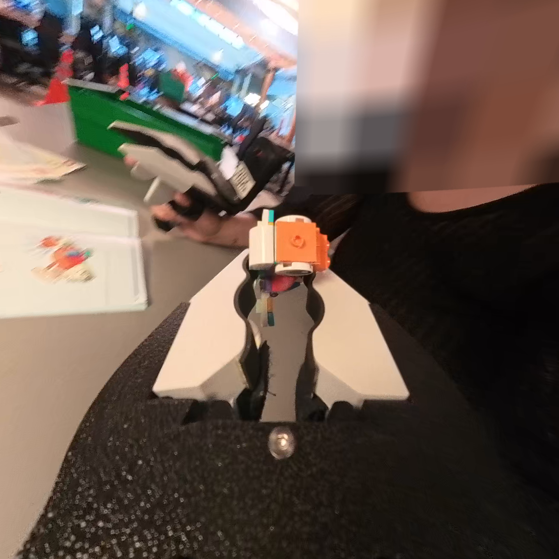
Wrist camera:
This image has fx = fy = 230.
i need the depth for pixel (118, 488)
A) 13mm
B) 43mm
C) 24mm
D) 7mm
-> B) 43mm
whether pixel (392, 360) is farther from the viewer than pixel (94, 316)
A) No
B) Yes
-> A) No
Looking at this photo, what's the depth of pixel (118, 228)?
A) 297mm
B) 959mm
C) 534mm
-> A) 297mm
Give the depth of pixel (43, 308) relative to the camera.
A) 97mm
B) 189mm
-> B) 189mm
From the camera, how far is pixel (377, 497)?
A) 42mm
B) 20mm
C) 90mm
D) 9mm
-> A) 42mm
What distance is pixel (135, 431) from the camera at?
A) 55mm
B) 35mm
C) 85mm
-> A) 55mm
